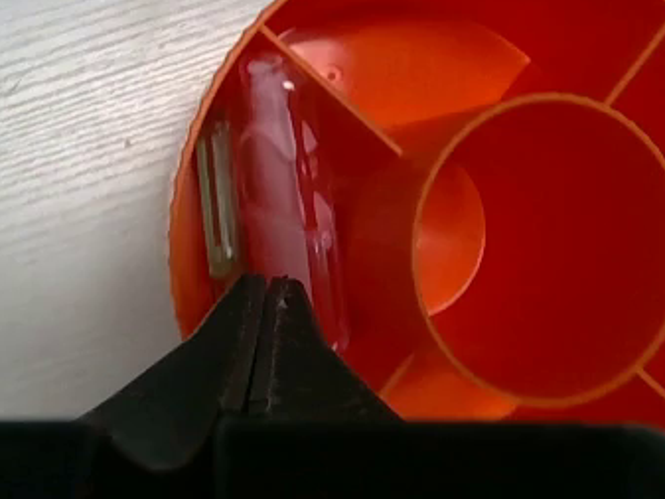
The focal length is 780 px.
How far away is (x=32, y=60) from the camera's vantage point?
238mm

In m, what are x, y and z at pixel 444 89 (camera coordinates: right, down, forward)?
(0.037, -0.054, 0.259)

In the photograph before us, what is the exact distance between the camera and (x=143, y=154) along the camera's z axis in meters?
0.25

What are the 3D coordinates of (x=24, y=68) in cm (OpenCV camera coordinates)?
(-9.7, -5.7, 23.8)

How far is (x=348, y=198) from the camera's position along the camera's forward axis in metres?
0.18

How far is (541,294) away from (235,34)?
12.8cm

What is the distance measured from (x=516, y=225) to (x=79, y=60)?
5.78 inches

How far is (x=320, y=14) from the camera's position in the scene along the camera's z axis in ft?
0.75

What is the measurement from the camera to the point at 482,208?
0.25 metres

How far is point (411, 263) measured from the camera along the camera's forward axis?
151 millimetres

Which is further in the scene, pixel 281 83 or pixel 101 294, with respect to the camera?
pixel 101 294

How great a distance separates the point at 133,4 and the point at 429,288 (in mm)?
133

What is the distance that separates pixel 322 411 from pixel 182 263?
9.1 centimetres

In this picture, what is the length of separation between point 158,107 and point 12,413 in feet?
0.35

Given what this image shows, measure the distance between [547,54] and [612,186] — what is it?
0.233ft

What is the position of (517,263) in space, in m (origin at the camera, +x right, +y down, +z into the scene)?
(0.056, 0.004, 0.238)

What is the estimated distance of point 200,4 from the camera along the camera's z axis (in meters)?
0.25

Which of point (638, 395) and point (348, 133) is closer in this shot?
point (348, 133)

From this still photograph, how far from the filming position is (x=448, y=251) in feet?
0.83

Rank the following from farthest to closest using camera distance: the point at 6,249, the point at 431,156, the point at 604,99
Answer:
1. the point at 6,249
2. the point at 604,99
3. the point at 431,156

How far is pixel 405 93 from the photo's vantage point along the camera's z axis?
0.26 meters

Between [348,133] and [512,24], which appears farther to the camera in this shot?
[512,24]

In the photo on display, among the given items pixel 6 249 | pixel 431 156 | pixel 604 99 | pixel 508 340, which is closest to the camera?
pixel 431 156
